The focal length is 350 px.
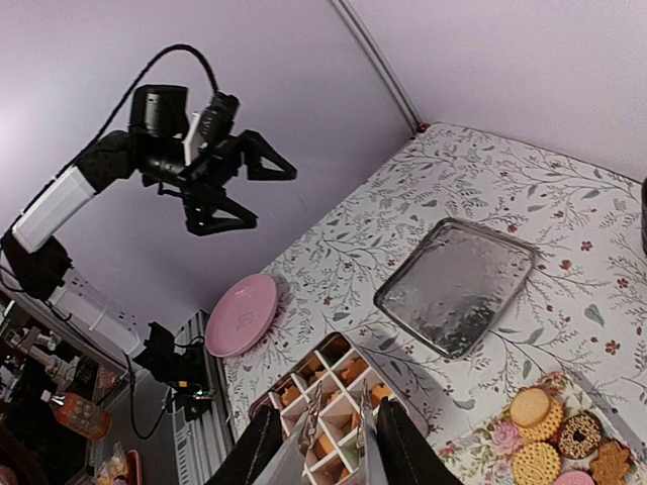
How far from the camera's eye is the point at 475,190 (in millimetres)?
544

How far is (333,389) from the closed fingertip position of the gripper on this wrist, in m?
0.352

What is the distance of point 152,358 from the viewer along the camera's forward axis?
55.2cm

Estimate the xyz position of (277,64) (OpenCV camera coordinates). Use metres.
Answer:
(-0.102, -0.382, 0.677)

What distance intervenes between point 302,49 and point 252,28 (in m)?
0.122

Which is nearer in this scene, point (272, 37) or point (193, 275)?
point (272, 37)

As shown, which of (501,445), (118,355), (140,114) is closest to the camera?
(501,445)

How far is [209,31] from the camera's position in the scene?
1.955 feet

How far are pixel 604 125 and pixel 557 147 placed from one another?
0.400 feet

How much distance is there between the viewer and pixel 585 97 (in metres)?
0.355

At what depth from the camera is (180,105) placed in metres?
0.378

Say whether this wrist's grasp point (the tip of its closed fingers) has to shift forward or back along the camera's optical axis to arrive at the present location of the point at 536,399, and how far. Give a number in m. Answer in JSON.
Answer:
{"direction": "forward", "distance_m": 0.175}

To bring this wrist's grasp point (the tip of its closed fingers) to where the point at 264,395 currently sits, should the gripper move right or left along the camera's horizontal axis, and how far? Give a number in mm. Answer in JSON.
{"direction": "left", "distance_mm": 85}

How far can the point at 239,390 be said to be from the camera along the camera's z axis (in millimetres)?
555

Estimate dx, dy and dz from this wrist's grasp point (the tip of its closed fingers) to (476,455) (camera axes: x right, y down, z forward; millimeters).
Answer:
(153, 166, 187)

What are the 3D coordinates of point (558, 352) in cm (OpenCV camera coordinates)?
(25.3, 12.1, 30.0)

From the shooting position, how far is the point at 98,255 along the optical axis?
68.5cm

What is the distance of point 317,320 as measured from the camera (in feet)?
1.854

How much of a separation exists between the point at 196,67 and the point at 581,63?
26.75 inches

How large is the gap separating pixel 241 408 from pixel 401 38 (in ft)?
2.526

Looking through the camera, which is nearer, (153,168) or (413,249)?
(153,168)

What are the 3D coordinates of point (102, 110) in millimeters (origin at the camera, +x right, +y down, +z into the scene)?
(-457, -267, 574)

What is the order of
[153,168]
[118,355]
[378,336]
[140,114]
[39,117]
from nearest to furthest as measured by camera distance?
1. [140,114]
2. [153,168]
3. [378,336]
4. [39,117]
5. [118,355]

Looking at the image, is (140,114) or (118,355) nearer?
(140,114)

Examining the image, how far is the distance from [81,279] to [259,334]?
0.335m

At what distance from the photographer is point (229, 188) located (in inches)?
29.57

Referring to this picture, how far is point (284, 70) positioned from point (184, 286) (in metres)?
0.561
